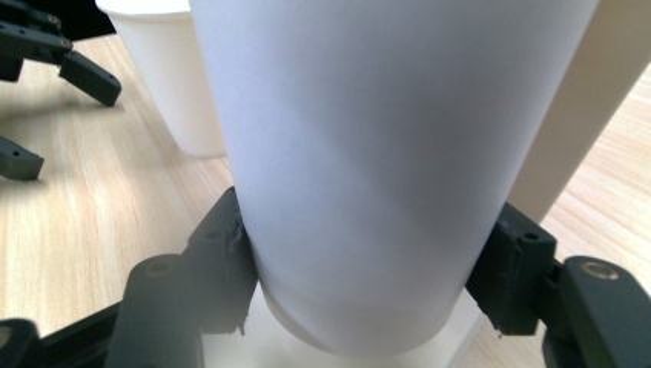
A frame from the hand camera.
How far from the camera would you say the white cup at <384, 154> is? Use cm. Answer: 4.5
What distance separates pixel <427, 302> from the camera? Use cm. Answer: 7.0
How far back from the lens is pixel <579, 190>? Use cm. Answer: 18.8
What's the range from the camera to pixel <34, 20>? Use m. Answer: 0.237
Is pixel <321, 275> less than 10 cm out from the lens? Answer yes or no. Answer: yes
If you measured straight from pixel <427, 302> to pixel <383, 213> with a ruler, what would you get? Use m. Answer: 0.030
